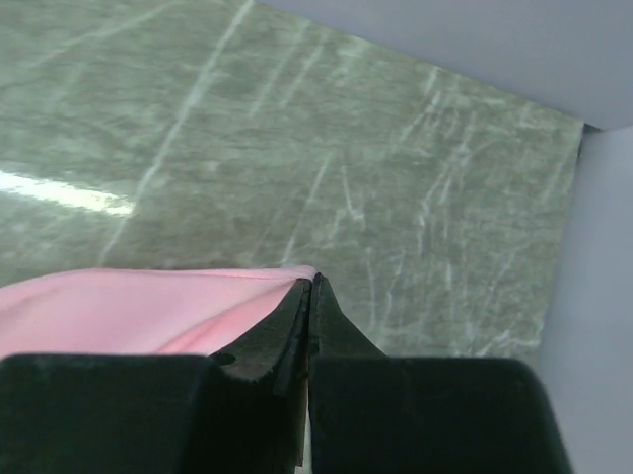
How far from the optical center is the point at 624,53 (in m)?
0.270

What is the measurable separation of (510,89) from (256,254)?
0.270 m

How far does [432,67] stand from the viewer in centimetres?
33.8

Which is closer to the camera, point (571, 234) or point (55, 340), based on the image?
point (55, 340)

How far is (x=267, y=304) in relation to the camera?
300 millimetres

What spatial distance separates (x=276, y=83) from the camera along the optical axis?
0.310 meters

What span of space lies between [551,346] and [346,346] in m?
0.374

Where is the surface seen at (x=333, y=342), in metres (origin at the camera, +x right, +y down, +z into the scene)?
(0.004, 0.023, 0.085)

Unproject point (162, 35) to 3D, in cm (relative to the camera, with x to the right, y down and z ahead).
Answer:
(-11.2, -14.7, 29.1)

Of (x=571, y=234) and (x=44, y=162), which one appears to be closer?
(x=44, y=162)

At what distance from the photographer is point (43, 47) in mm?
274

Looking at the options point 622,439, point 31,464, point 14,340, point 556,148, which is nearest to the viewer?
point 31,464

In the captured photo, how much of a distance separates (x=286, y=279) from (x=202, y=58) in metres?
0.178

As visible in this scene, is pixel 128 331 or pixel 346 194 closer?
pixel 128 331

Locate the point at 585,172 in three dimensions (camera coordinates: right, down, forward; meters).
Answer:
(0.267, -0.064, 0.385)

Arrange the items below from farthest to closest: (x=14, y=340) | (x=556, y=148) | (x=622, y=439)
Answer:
1. (x=556, y=148)
2. (x=622, y=439)
3. (x=14, y=340)

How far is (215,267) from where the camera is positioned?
0.303m

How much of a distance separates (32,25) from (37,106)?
5.4 centimetres

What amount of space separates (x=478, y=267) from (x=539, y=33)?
18.9 centimetres

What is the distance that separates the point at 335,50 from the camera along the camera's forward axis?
319 millimetres

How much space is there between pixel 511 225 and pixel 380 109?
160 millimetres

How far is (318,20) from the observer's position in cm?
31.5

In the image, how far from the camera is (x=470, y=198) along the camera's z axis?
35.0cm
